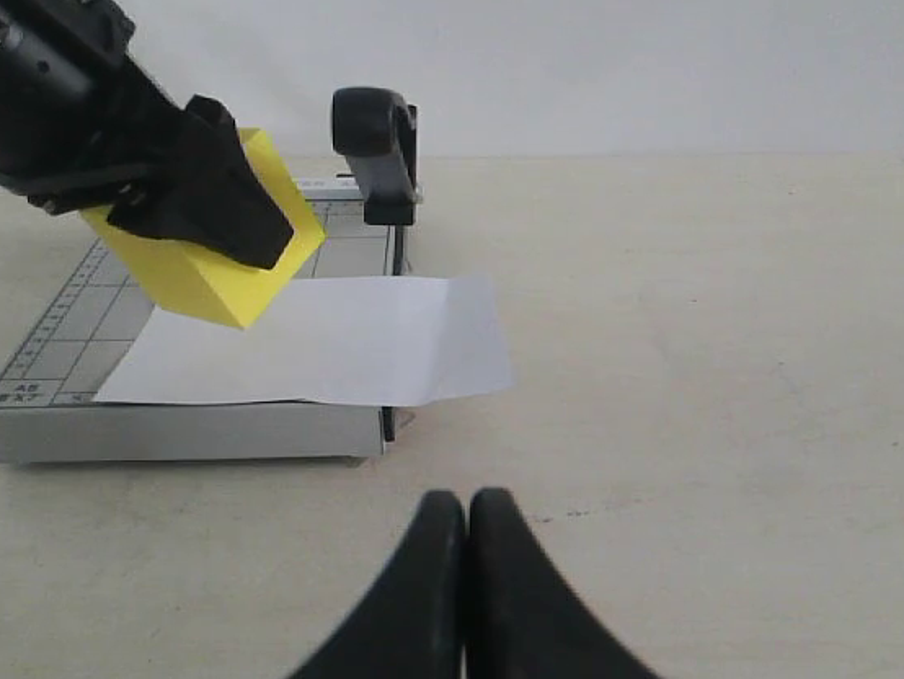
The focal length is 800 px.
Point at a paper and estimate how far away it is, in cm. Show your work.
Pixel: (371, 340)
Edges: (137, 341), (503, 341)
Apparent size = 503 − 137 = 366 px
Real size ≈ 18.0 cm
Depth = focal length × real size ÷ apparent size = 800 × 18.0 ÷ 366 = 39.3 cm
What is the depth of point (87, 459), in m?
0.371
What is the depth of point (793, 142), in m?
0.668
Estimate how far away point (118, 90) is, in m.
0.271
